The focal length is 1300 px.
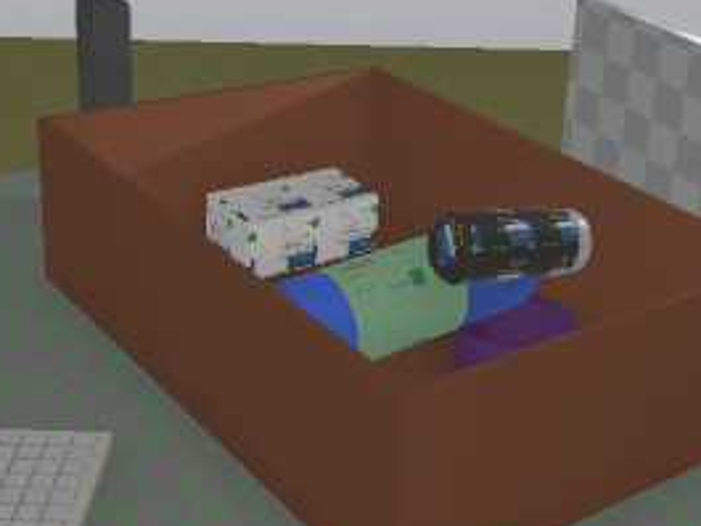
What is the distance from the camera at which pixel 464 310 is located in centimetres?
113.5

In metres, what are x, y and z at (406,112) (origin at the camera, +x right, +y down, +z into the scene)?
(0.062, -0.169, 1.453)

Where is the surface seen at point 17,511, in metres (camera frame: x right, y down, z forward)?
(-0.240, 0.179, 0.986)

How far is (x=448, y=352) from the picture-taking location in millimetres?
1237

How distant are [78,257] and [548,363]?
54.0cm

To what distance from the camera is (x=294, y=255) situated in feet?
4.520

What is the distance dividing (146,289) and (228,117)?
0.307 metres

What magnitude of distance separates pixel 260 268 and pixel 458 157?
0.790ft

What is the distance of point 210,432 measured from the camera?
1107 millimetres

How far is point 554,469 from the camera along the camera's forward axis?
0.967 meters

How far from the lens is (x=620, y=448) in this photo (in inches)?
39.62

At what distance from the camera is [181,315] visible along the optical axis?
110.6 cm

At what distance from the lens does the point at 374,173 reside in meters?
1.533
